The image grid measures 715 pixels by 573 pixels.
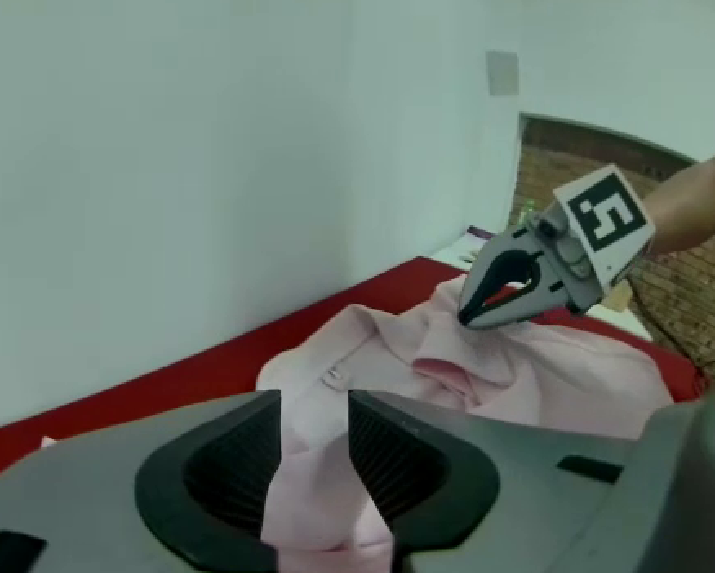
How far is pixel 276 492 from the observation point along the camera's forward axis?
0.12m

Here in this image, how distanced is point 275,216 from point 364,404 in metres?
0.21

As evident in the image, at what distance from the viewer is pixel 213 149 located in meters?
0.17

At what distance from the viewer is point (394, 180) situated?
440 mm

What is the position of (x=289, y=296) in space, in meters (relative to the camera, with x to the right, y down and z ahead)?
(-0.087, 0.013, 0.309)

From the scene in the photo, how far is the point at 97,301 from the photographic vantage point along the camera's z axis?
0.411 feet

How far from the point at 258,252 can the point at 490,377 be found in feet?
0.89

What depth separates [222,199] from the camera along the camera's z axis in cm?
19.3

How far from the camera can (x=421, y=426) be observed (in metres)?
0.08

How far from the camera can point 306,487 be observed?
126 millimetres

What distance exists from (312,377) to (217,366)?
3.72 inches

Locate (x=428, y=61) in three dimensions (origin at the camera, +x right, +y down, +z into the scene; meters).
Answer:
(0.174, -0.479, 0.416)

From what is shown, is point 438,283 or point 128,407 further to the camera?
point 438,283

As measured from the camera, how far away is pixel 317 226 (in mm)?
311

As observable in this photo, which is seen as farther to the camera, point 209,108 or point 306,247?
point 306,247

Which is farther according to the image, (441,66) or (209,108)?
(441,66)

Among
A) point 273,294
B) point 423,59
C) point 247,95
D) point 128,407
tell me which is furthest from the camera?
point 423,59

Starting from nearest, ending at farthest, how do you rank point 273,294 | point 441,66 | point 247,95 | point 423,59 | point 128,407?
point 128,407 → point 247,95 → point 273,294 → point 423,59 → point 441,66

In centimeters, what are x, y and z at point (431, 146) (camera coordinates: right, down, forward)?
(18.7, -33.2, 54.2)

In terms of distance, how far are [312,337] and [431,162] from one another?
52.8 cm

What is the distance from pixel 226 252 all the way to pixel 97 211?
118 millimetres

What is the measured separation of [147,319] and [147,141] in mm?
147

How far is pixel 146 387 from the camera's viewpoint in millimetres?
162
